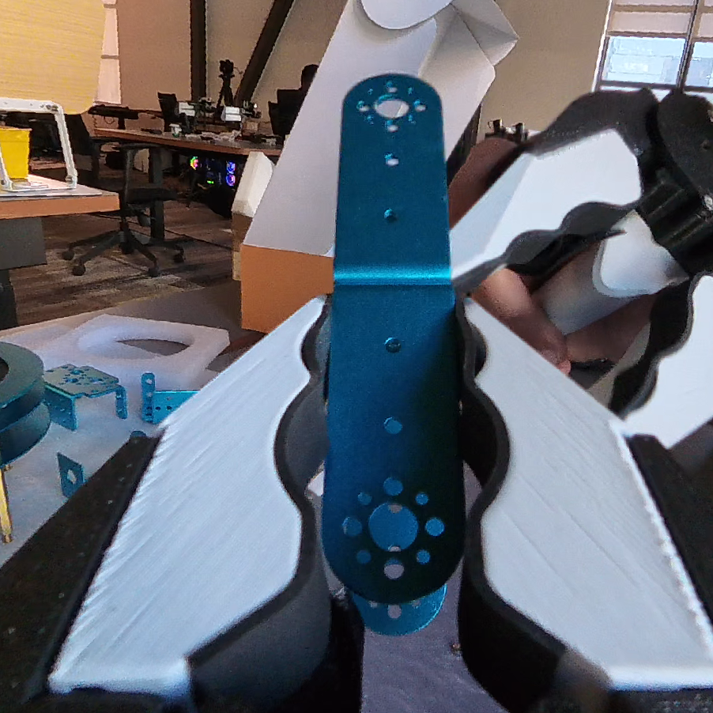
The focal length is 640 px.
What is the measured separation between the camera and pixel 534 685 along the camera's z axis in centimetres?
6.9

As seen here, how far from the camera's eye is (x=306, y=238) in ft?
1.963

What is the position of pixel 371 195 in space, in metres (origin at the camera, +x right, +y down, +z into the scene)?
(0.004, -0.036, 0.143)

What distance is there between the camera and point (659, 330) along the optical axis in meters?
0.184

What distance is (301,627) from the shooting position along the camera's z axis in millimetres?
71

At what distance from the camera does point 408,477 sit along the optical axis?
0.115 m

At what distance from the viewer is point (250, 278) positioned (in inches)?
24.60

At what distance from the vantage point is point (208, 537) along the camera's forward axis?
3.10 inches

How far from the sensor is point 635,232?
0.675ft

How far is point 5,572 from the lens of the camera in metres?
0.076

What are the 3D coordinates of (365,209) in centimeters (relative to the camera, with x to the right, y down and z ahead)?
(0.3, -3.2, 14.1)
